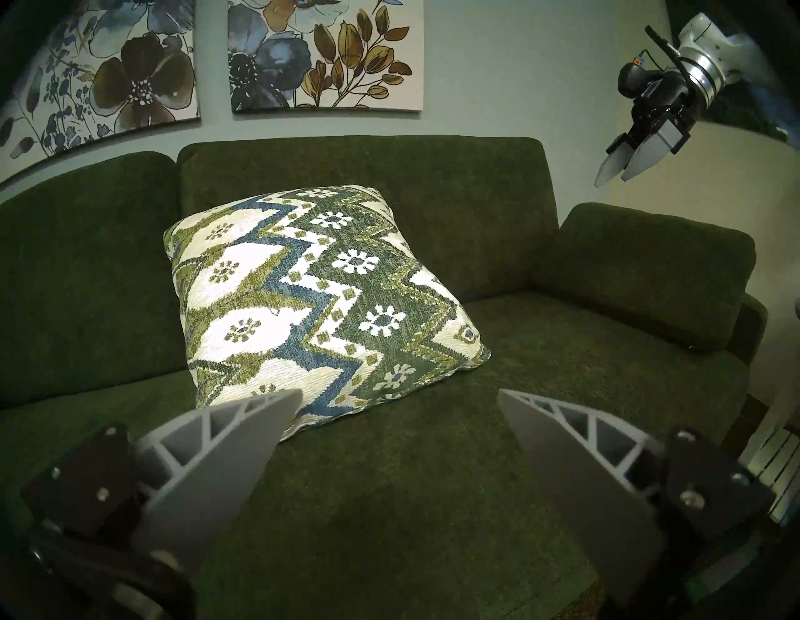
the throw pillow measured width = 12.8 inches.
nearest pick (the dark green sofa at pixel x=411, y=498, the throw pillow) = The dark green sofa.
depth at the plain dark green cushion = 22.2 inches.
